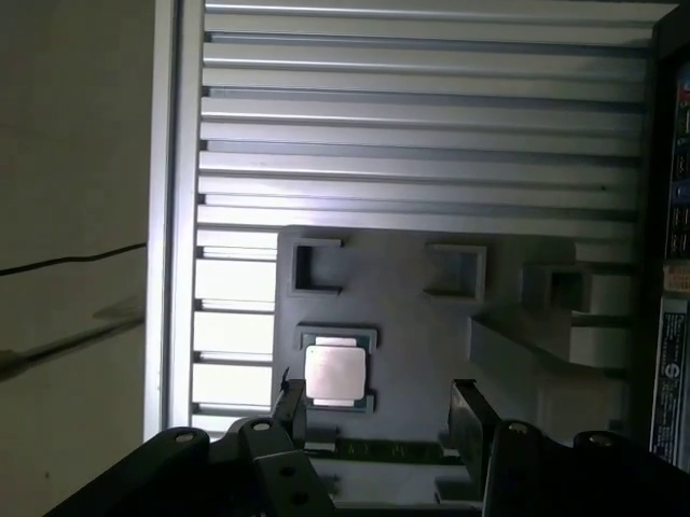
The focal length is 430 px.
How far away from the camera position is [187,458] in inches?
3.73

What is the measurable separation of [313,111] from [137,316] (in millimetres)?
1017

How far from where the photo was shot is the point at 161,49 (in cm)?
31.2

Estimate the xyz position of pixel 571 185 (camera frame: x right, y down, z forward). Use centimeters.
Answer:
(16.6, -5.7, 31.2)

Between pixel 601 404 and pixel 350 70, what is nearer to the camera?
pixel 601 404

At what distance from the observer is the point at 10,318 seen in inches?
45.08

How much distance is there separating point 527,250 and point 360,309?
0.424 ft

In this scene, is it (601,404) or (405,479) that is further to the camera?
(405,479)

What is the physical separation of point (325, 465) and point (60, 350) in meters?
0.389

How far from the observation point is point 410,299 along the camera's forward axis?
1.017ft

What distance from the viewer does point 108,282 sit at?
3.727 feet

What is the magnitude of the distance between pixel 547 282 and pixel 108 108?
47.64 inches

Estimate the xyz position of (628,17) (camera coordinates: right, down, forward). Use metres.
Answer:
(0.204, -0.178, 0.306)

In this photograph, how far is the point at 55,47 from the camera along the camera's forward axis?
1.112 m

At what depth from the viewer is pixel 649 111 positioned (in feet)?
0.979

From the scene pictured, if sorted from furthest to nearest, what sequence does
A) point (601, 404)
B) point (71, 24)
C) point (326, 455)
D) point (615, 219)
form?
point (71, 24), point (615, 219), point (326, 455), point (601, 404)

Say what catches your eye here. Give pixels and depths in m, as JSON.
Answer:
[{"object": "grey fixture tray", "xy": [399, 311], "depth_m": 0.310}, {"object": "cpu", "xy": [334, 375], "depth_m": 0.297}]

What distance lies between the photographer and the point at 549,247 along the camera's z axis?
1.016 ft
